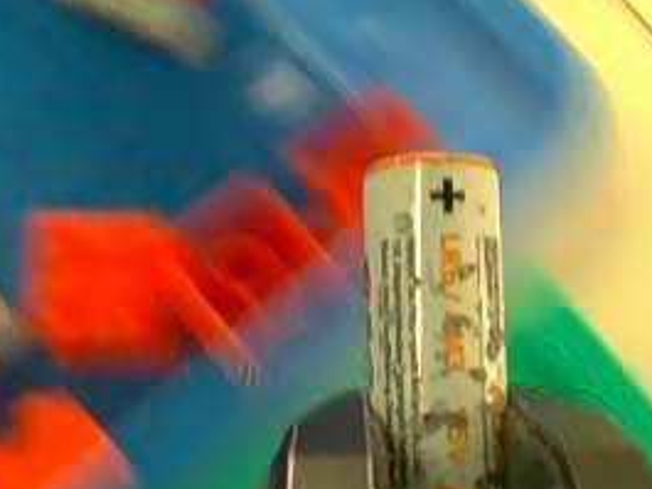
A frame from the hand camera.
> How far away does the AA battery @ column 436, row 404 sit from the point where this was shot (millimeters)?
92 millimeters.
> Camera-to-point at column 139, row 20 range (millimeters)?
231 millimeters.
> Need depth of the point at column 362, row 146 from the camera. Report lengths in millimeters.
223 millimeters.
> Which has more distance from the camera: the point at column 107, row 74 or the point at column 3, row 298?
The point at column 107, row 74.
> I need the actual distance from the AA battery @ column 436, row 404 to the point at column 148, row 8, not the on-screen one. Report lengths in millimeters.
165 millimeters.
